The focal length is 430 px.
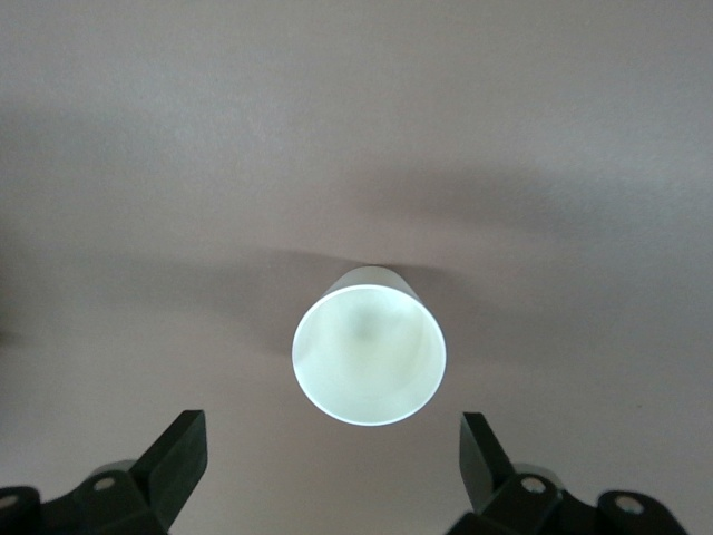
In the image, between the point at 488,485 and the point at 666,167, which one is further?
the point at 666,167

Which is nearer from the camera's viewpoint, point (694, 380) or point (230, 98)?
point (230, 98)

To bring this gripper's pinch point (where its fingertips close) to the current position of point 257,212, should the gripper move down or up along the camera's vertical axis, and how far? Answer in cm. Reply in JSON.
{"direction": "up", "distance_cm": 10.1}

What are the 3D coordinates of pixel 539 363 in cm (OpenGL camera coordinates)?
(12.7, -6.5, -30.5)

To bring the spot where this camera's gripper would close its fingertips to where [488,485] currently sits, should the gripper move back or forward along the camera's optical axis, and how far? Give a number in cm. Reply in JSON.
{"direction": "back", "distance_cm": 4.7}

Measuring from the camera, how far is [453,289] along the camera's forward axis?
0.959ft

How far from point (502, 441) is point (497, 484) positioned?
232 millimetres

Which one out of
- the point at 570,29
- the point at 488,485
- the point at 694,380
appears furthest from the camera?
the point at 694,380

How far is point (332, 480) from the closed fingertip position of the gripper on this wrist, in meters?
0.199

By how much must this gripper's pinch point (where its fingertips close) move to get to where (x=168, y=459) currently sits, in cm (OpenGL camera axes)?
(-4.4, 0.9, 4.3)

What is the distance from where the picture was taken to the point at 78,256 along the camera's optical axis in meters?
0.292

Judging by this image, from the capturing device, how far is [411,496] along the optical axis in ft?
1.108

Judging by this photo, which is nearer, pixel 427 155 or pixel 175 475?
pixel 175 475

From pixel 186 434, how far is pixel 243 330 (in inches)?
6.80

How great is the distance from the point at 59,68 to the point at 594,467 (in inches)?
18.03

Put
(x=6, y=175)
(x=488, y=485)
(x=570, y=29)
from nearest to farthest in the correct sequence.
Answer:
(x=488, y=485) → (x=570, y=29) → (x=6, y=175)

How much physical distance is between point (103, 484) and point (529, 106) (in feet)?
0.899

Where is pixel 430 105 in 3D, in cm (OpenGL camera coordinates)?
(4.3, 10.2, -26.2)

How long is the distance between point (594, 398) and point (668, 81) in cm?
21.3

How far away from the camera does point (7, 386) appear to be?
0.319 meters

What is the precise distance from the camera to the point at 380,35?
0.252 m

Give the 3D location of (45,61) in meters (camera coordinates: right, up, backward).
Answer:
(-0.191, 0.128, -0.260)

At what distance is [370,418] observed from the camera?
0.231 m

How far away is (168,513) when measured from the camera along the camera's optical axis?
12.3 centimetres

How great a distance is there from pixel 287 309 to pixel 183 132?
0.132 meters

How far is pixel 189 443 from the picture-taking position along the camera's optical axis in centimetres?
13.6

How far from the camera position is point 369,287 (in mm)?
209
